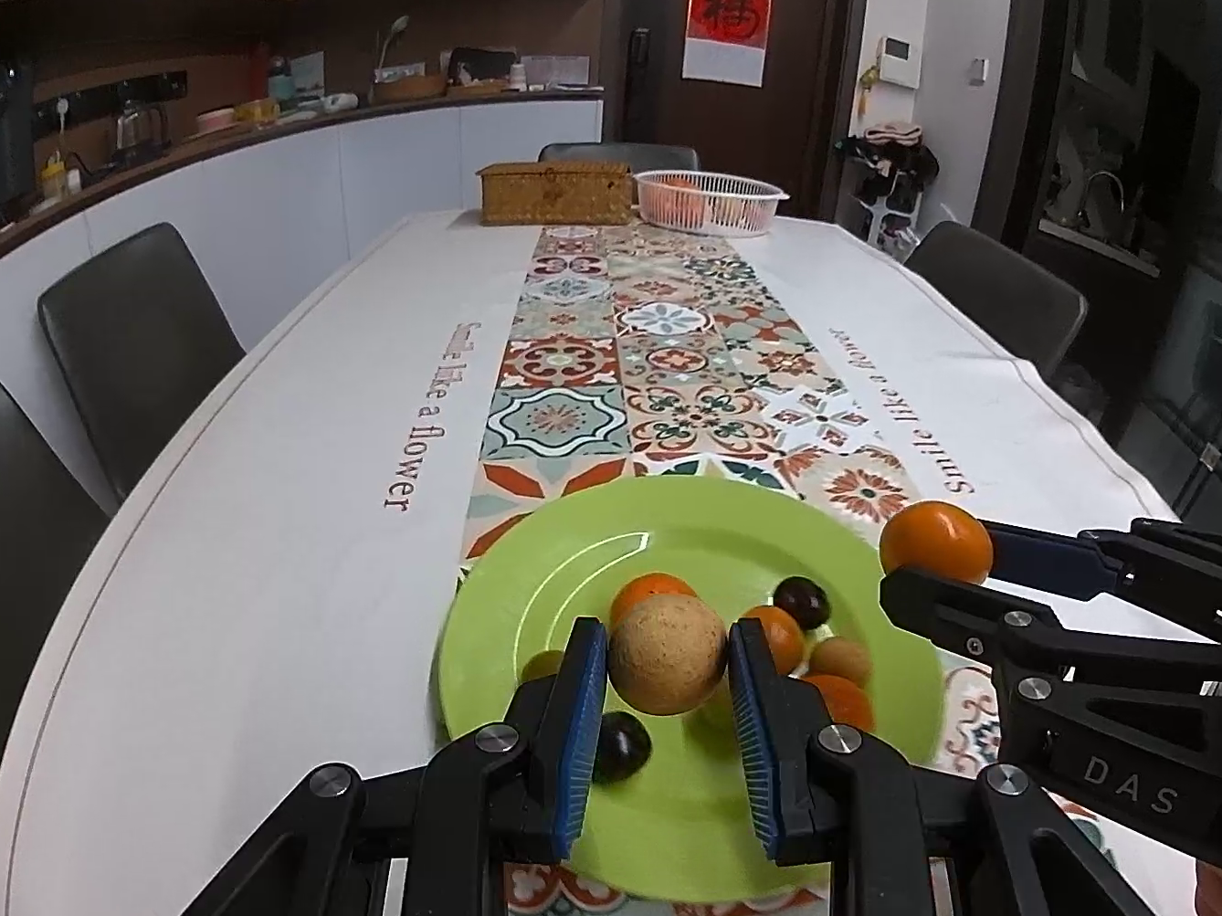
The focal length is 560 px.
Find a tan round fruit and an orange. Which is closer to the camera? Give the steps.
Tan round fruit: pixel (666, 654), depth ≈ 11.1 cm
Orange: pixel (935, 542), depth ≈ 14.9 cm
Depths: 11.1 < 14.9
Closer to the camera: tan round fruit
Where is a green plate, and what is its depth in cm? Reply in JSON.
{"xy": [527, 584], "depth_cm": 25.0}
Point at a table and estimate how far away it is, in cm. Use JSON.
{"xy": [244, 510], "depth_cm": 28.8}
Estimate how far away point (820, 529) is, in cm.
29.0
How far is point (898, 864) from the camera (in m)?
0.051
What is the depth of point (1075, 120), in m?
1.652
